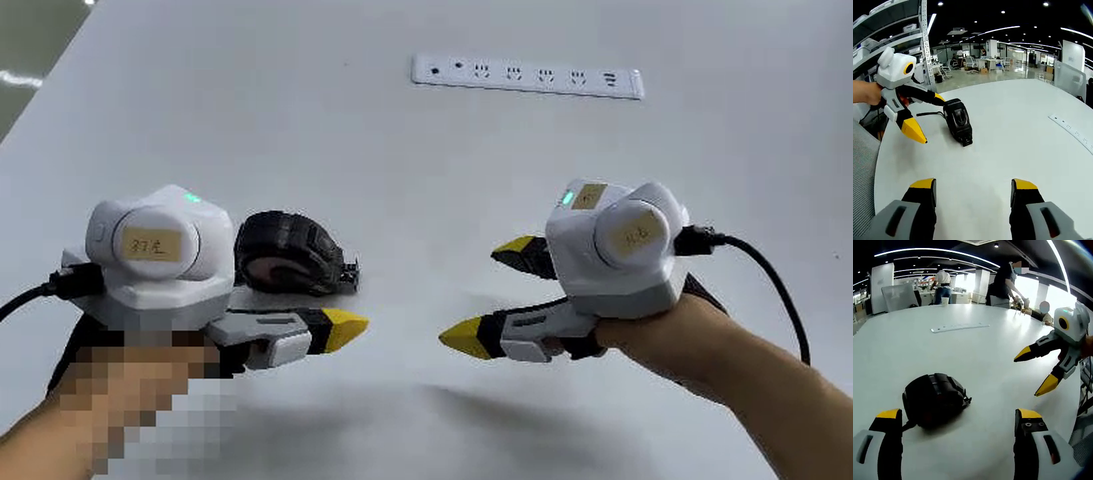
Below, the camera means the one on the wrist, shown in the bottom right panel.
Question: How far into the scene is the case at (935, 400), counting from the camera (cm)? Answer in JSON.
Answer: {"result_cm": 10.3}

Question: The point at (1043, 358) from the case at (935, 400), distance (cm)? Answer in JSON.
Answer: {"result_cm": 45.2}

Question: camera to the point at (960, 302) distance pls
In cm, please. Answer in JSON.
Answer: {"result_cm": 288.5}

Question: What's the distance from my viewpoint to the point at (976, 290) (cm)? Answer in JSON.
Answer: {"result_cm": 485.4}

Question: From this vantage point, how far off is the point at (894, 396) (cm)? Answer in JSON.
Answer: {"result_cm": 15.8}

